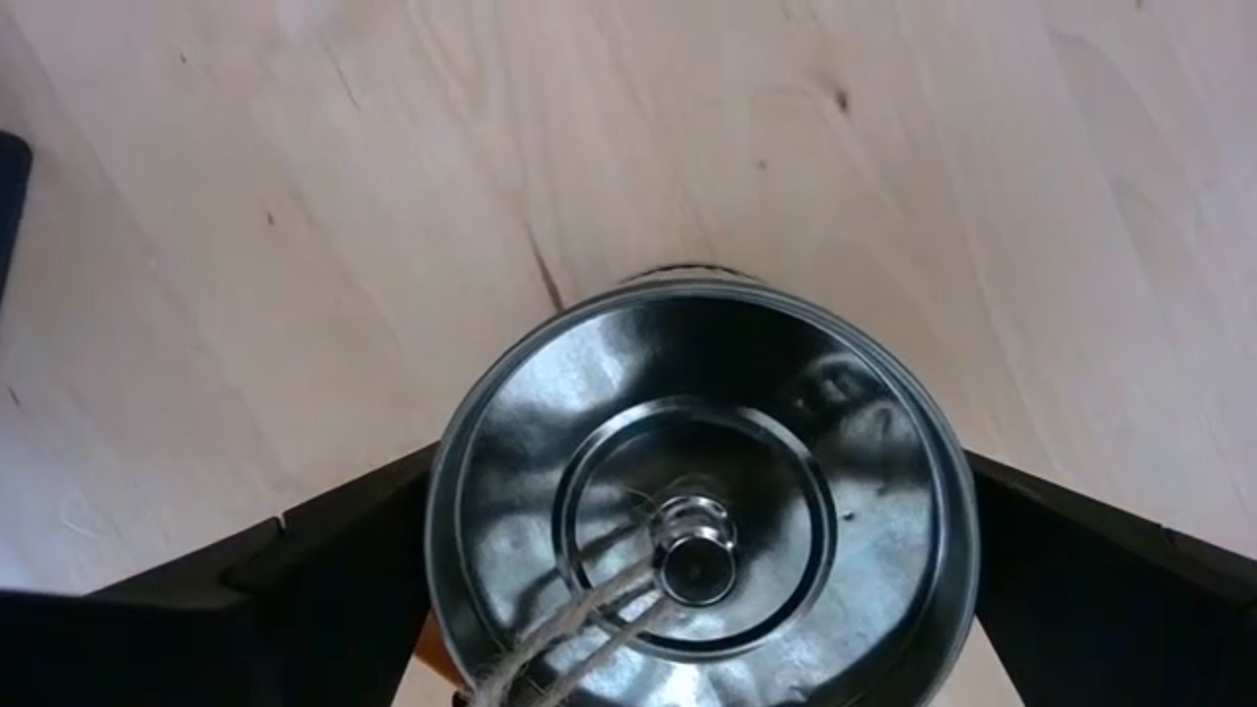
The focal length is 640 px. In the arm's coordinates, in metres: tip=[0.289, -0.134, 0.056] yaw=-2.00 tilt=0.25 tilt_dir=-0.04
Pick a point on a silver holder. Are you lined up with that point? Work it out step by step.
Silver holder: pixel (700, 491)
Where the gripper would land: (693, 470)
Gap right in the picture ~ 0.001 m
Gap up in the picture ~ 0.004 m
Picture right, in the arm's axes = (cos(yaw), sin(yaw)) = (cos(-2.00), sin(-2.00)) = (-0.416, -0.909)
Picture up, in the arm's axes = (-sin(yaw), cos(yaw)) = (0.909, -0.416)
Move = gap right * picture right + gap up * picture up = 0.001 * (-0.416, -0.909) + 0.004 * (0.909, -0.416) = (0.003, -0.003) m
Goal = tip + move = (0.289, -0.134) + (0.003, -0.003) = (0.292, -0.137) m
Distance to move = sqrt(0.003**2 + (-0.003)**2) = 0.004 m
Lined up (within 0.02 m)? 0.004 < 0.02, so yes
